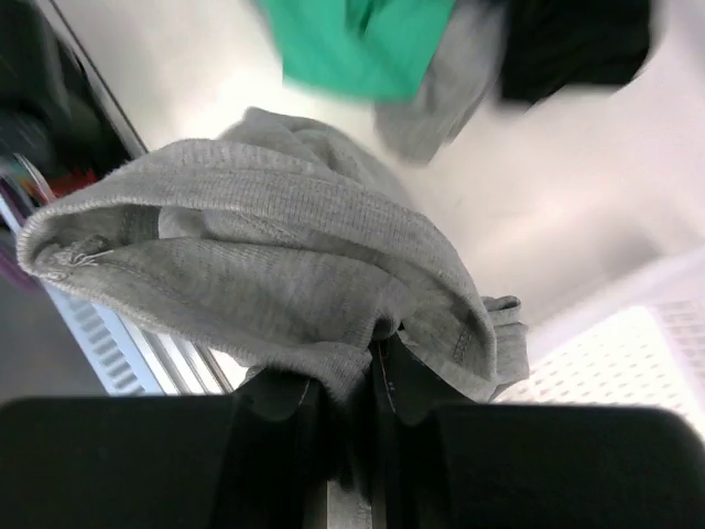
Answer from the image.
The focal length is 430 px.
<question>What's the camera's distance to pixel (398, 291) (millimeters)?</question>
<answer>121 mm</answer>
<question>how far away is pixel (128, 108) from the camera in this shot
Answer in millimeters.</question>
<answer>401 mm</answer>
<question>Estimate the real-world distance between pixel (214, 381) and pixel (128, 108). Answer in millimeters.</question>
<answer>266 mm</answer>
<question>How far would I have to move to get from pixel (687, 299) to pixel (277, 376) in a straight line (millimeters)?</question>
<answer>438 mm</answer>
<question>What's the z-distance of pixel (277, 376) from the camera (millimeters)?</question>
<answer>89 mm</answer>
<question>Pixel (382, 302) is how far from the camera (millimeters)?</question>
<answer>115 mm</answer>
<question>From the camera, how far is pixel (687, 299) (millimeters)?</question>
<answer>388 mm</answer>
